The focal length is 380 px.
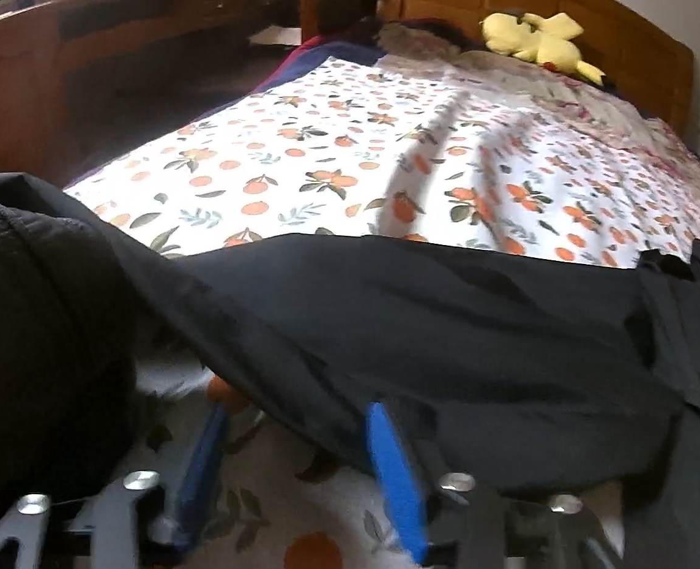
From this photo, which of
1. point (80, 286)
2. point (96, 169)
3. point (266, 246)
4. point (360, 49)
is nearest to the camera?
point (80, 286)

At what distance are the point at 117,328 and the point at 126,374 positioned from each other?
0.030 meters

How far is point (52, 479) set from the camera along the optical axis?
0.084m

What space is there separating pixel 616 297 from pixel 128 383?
0.894ft

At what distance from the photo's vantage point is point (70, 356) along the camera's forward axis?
9.2cm

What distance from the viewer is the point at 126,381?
0.429ft

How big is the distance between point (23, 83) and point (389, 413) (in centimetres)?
91.0

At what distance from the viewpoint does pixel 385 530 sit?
12.3 cm

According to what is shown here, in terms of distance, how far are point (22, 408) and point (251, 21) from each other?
157.2cm

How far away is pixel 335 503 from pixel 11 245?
145 millimetres

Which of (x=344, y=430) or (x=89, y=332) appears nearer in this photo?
(x=89, y=332)

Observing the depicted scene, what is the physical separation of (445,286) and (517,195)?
0.742 feet

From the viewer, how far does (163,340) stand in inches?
6.52

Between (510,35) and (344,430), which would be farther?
(510,35)

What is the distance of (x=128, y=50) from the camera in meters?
0.736

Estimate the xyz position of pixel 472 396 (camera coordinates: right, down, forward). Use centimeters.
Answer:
(5.0, 4.4, 14.2)

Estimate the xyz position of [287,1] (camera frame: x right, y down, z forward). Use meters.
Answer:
(-0.224, -1.290, 1.336)

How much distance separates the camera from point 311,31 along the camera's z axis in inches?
32.49

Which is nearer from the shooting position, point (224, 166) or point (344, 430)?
point (344, 430)

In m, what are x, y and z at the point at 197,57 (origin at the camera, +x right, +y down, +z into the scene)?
(-0.462, -0.758, 0.996)

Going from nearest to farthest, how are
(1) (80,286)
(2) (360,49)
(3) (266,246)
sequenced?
(1) (80,286) < (3) (266,246) < (2) (360,49)

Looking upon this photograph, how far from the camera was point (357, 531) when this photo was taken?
0.396 feet

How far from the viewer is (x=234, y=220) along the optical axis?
25.8cm
